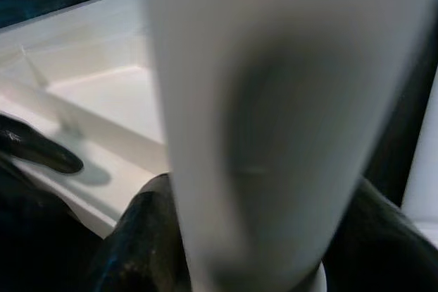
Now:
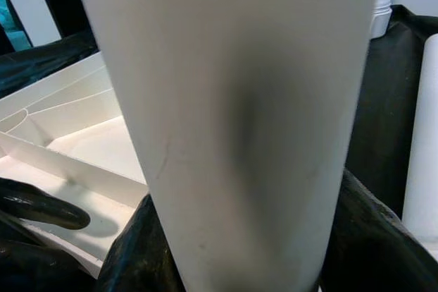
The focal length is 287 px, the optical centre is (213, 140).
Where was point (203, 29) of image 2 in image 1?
out of view
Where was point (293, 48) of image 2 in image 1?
out of view
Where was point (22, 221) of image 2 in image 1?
[12, 158]
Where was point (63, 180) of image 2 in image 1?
[60, 125]
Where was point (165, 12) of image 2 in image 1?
out of view
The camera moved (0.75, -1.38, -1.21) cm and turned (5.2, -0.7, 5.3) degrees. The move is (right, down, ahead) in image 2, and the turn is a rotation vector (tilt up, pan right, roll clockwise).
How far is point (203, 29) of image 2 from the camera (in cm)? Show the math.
Match in image 1: out of view, so can't triangulate
Estimated depth ≈ 4.7 cm
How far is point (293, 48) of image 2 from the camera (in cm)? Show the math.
Match in image 1: out of view, so can't triangulate
Estimated depth ≈ 5.0 cm
